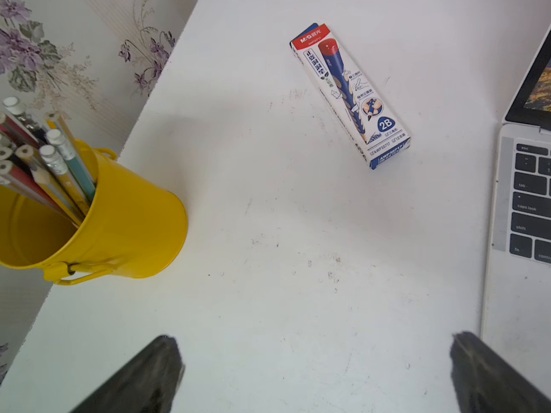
Prompt: I'd like to know which is nearer the camera: the spot at pixel (x=460, y=177) or the spot at pixel (x=292, y=95). Use a full sentence.
Response: Of the spot at pixel (x=460, y=177) and the spot at pixel (x=292, y=95), nearest the camera position is the spot at pixel (x=460, y=177).

Prompt: At what distance from the camera does the spot at pixel (x=41, y=45) appear (inches)? Use a full sentence.
Response: Measured from the camera, the spot at pixel (x=41, y=45) is 13.3 inches away.

Prompt: How much is the distance from the spot at pixel (x=460, y=177) to the spot at pixel (x=292, y=95) (inches)? Use a full sentence.
Response: The direct distance between the spot at pixel (x=460, y=177) and the spot at pixel (x=292, y=95) works out to 8.1 inches.

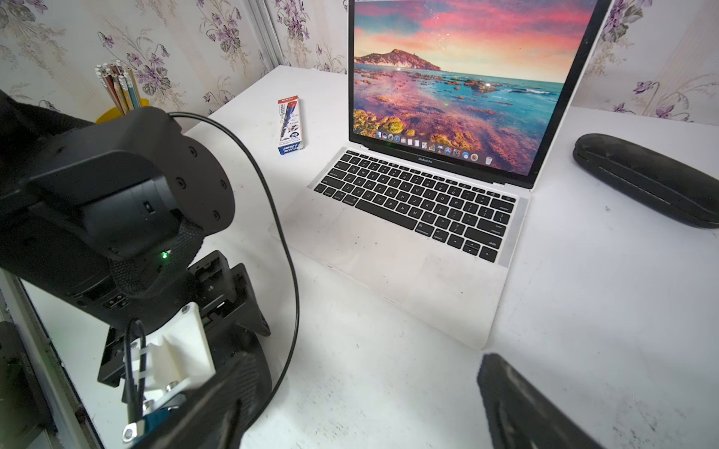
Prompt: I'd like to know which is nearer the camera: the spot at pixel (x=106, y=293) or the spot at pixel (x=550, y=391). Use a full sentence.
Response: Of the spot at pixel (x=106, y=293) and the spot at pixel (x=550, y=391), nearest the camera position is the spot at pixel (x=106, y=293).

Prompt: At what distance from the camera does the spot at pixel (x=195, y=16) appear (inches)? Use a full sentence.
Response: Measured from the camera, the spot at pixel (x=195, y=16) is 24.0 inches away.

Prompt: How much is the distance from the spot at pixel (x=550, y=391) to the spot at pixel (x=195, y=16) (inches)? Use a full sentence.
Response: The direct distance between the spot at pixel (x=550, y=391) and the spot at pixel (x=195, y=16) works out to 36.0 inches.

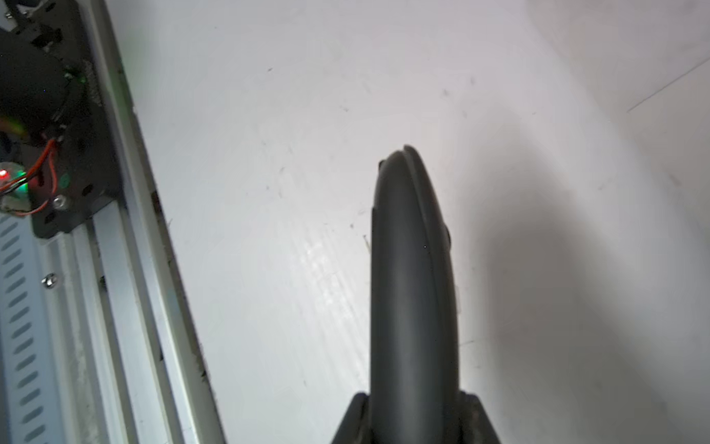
Prompt: I'd like to know which is nearer the camera: the spot at pixel (x=532, y=404) or the spot at pixel (x=455, y=402). Use a full sentence.
Response: Of the spot at pixel (x=532, y=404) and the spot at pixel (x=455, y=402), nearest the camera position is the spot at pixel (x=455, y=402).

Prompt: At what distance from the camera does the spot at pixel (x=321, y=109) appear (inches)? Use a full sentence.
Response: Measured from the camera, the spot at pixel (x=321, y=109) is 8.7 inches away.

Prompt: How much is the distance from the spot at pixel (x=250, y=12) to the spot at pixel (x=79, y=335) (inches)? Use a full sentence.
Response: The direct distance between the spot at pixel (x=250, y=12) and the spot at pixel (x=79, y=335) works out to 9.2 inches.

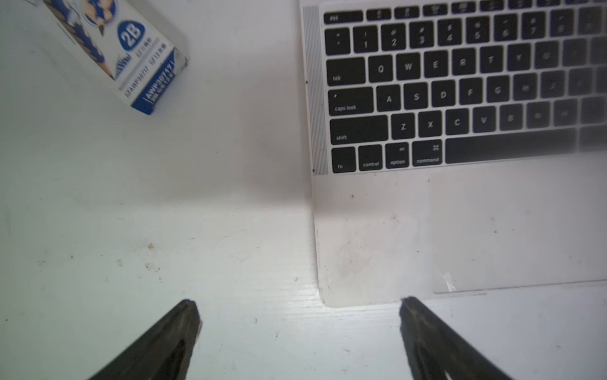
Prompt: At what distance from the camera does the spot at pixel (x=514, y=16) appear (inches)? Use a full sentence.
Response: Measured from the camera, the spot at pixel (x=514, y=16) is 5.7 inches away.

Prompt: How much is the distance from the spot at pixel (x=128, y=127) to the spot at pixel (x=524, y=36) (inches)? Use a full sentence.
Response: The direct distance between the spot at pixel (x=128, y=127) and the spot at pixel (x=524, y=36) works out to 11.2 inches.

